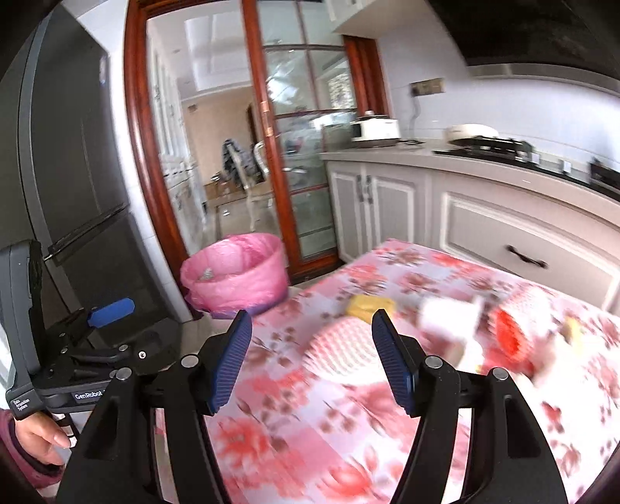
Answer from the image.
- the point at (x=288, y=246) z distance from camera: 1.56 m
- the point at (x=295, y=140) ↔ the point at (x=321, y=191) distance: 0.38 m
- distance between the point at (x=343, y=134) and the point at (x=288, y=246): 0.85 m
